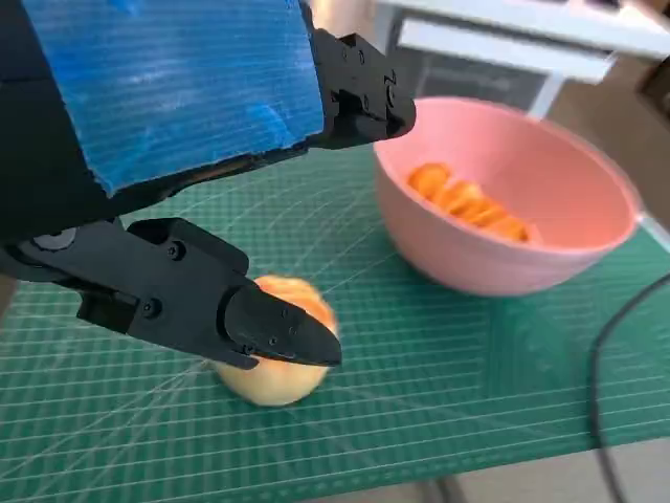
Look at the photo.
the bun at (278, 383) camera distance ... 20.5 cm.
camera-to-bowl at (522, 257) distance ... 22.5 cm.
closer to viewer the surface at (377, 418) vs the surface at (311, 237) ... The surface at (377, 418).
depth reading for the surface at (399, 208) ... 25.3 cm.
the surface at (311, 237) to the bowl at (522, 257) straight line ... 17.5 cm.
